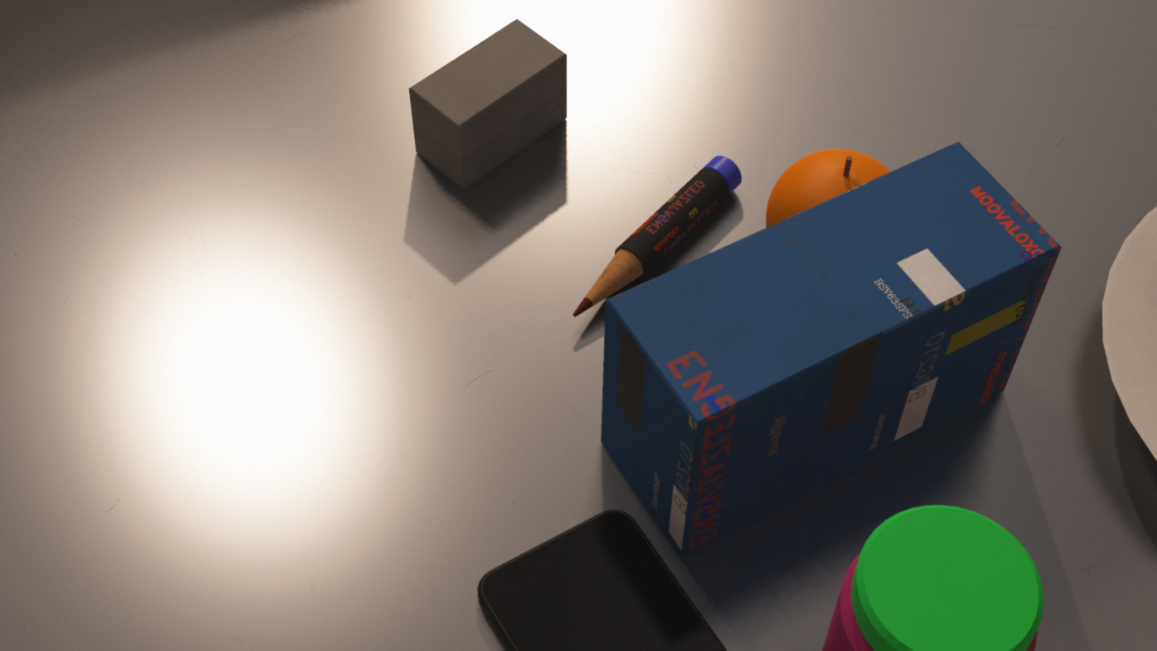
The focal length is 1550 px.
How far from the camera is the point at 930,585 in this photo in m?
0.477

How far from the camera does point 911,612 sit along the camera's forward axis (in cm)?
47.2

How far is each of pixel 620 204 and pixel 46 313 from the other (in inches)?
10.12

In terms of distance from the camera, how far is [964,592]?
1.561ft

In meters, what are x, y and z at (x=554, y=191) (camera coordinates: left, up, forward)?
(0.011, 0.062, 0.713)

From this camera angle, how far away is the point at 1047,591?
59.3cm

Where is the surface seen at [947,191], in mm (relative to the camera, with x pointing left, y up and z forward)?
(-140, 51, 586)

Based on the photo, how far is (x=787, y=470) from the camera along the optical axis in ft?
1.938

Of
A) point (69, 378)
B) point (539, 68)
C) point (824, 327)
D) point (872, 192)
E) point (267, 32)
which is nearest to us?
point (824, 327)

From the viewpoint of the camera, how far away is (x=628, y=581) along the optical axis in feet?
1.920

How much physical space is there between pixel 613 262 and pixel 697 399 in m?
0.153

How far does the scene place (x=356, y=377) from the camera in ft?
2.134

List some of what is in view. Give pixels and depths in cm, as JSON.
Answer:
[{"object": "marker", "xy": [665, 229], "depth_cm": 67.9}, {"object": "block", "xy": [489, 102], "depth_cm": 68.8}]

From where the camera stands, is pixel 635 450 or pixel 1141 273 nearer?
pixel 635 450

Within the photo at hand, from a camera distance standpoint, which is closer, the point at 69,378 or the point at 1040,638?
the point at 1040,638

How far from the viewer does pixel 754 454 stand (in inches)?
22.26

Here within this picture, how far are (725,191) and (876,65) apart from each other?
0.124 m

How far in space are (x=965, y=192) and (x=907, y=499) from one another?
0.408 feet
